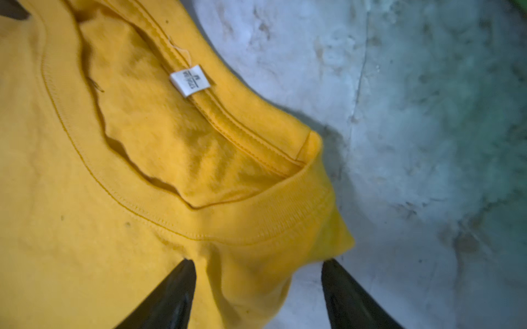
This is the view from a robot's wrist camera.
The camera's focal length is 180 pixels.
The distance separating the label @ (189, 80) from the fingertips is 101 millimetres.
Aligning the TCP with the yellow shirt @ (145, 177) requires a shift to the left.
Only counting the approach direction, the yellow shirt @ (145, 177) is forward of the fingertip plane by 34 millimetres.
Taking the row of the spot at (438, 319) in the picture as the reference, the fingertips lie above it.
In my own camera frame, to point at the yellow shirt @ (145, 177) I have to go up.
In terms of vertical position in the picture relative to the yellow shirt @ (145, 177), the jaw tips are further down.
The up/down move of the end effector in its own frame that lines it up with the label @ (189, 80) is 81 millimetres up.
